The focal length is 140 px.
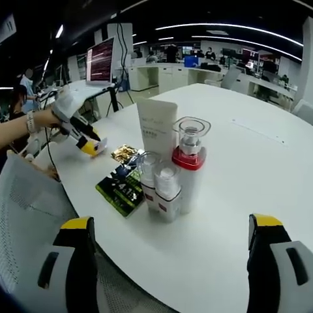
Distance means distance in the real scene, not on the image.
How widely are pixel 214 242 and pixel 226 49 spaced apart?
17.890 ft

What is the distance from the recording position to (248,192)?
24.2 centimetres

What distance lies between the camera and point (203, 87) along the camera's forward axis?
2.965 feet

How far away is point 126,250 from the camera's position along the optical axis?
0.613ft

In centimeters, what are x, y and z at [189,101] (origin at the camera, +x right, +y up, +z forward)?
(15.9, 27.8, 65.0)

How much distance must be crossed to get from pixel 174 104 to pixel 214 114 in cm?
46.5

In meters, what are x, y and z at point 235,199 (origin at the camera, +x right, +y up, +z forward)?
(0.156, -0.088, 0.235)

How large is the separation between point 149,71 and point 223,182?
12.362ft

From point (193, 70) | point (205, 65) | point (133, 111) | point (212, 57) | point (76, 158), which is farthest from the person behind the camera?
point (212, 57)

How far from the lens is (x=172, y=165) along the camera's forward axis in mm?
164

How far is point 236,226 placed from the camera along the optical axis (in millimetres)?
193

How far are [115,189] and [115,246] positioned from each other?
12.6 centimetres

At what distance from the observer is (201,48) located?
12.473 ft

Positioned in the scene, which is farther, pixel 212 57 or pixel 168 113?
pixel 212 57

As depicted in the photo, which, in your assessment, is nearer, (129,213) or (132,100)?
(129,213)

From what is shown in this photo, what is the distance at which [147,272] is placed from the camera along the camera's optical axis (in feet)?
0.512

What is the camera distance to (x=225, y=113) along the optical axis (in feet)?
1.743
